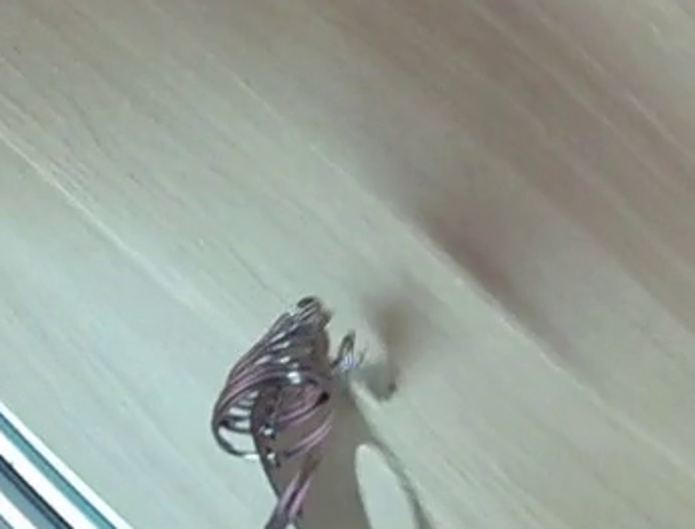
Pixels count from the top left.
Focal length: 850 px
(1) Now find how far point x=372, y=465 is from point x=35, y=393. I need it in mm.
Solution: ~156mm
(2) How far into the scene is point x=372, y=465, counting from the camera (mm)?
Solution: ~356mm
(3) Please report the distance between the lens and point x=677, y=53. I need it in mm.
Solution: ~330mm
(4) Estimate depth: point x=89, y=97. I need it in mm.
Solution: ~355mm
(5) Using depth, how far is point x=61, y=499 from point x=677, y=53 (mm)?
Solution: ~341mm
